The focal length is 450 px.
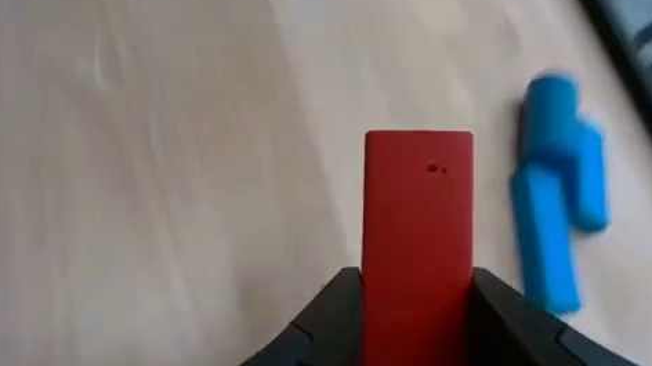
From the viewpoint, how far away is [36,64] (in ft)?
0.528

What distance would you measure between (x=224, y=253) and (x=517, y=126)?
0.195 m

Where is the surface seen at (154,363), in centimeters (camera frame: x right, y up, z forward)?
(-5.0, -5.4, 13.5)

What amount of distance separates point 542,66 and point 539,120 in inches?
3.51

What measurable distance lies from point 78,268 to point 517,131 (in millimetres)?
234

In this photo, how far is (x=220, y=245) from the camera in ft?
0.522

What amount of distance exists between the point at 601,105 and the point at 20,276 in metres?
0.365

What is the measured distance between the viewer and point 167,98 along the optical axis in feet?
0.576

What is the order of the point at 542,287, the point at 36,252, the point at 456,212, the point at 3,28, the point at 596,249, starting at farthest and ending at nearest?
the point at 596,249 → the point at 542,287 → the point at 3,28 → the point at 36,252 → the point at 456,212

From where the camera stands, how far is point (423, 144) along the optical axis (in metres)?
0.099

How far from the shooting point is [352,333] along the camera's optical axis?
74 millimetres

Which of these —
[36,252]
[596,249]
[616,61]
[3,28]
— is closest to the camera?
[36,252]

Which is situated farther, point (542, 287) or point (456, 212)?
point (542, 287)

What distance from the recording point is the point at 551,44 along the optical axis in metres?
0.331

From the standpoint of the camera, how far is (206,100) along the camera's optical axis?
18.2cm

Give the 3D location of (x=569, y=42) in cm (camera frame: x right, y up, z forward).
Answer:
(19.6, 11.4, 34.7)

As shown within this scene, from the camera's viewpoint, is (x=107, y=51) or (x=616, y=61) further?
(x=616, y=61)

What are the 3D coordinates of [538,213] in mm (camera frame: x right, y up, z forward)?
(108, -15, 218)

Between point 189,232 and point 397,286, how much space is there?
87 millimetres

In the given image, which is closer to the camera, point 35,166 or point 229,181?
point 35,166

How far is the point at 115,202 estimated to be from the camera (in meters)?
0.151

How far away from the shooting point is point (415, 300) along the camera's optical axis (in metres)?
0.094

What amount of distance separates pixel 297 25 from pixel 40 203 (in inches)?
5.29
